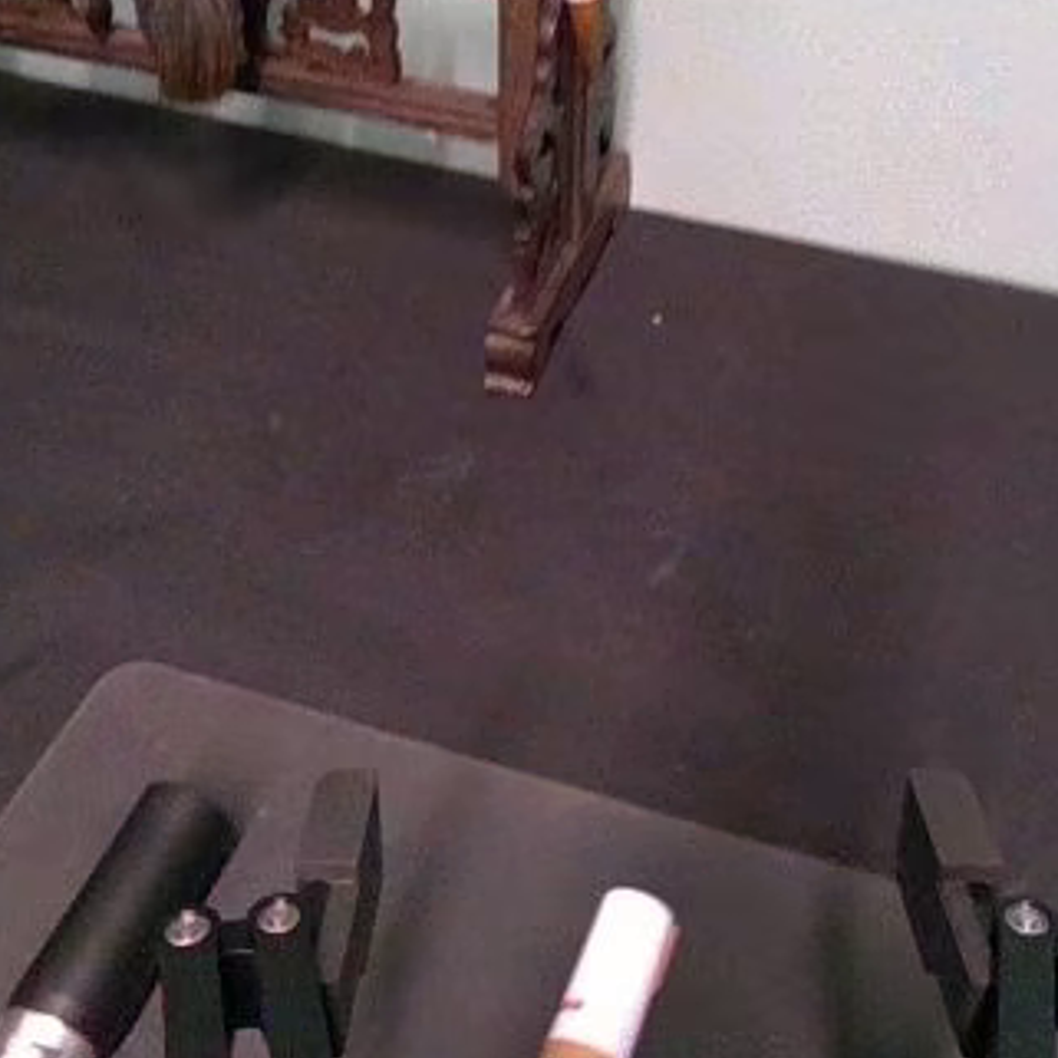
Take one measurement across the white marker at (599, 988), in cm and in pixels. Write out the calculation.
Real span ≈ 1.4 cm
Edge pixels: (572, 978), (646, 1007)
Span in pixels = √((646 - 572)² + (1007 - 978)²) = 79 px
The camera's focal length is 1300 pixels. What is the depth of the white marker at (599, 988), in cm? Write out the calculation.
Distance from the camera = focal length · real span / span in pixels = 1300 · 1.4 / 79 = 23.0 cm
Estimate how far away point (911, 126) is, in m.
0.376
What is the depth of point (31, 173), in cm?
43.4
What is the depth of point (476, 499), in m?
0.327
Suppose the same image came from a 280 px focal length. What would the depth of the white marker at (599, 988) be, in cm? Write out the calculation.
Distance from the camera = focal length · real span / span in pixels = 280 · 1.4 / 79 = 5.0 cm
